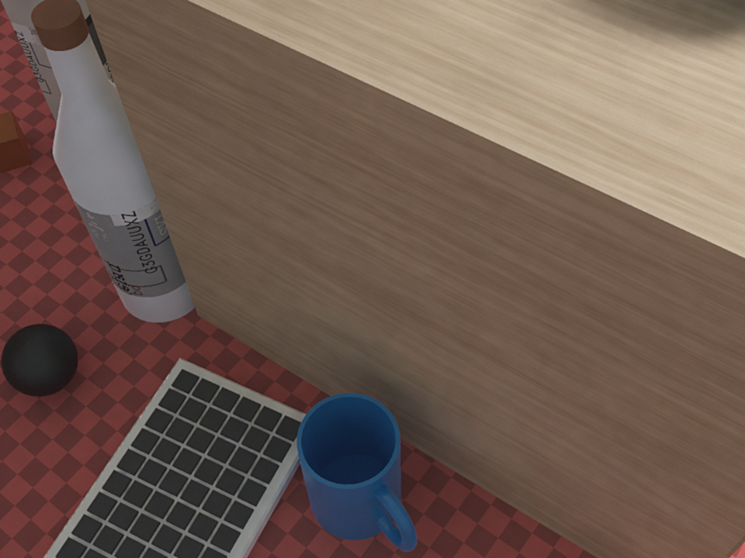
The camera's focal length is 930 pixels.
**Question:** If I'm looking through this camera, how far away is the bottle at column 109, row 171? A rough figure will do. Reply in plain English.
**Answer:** Approximately 63 centimeters.

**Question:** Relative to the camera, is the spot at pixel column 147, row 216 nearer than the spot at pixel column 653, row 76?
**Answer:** no

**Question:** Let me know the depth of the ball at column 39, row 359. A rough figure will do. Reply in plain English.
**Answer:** 71 centimeters from the camera.

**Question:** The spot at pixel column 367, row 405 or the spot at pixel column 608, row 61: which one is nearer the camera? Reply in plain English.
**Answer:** Looks like the spot at pixel column 608, row 61.

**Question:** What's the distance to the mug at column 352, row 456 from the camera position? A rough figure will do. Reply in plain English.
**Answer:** 71 centimeters from the camera.

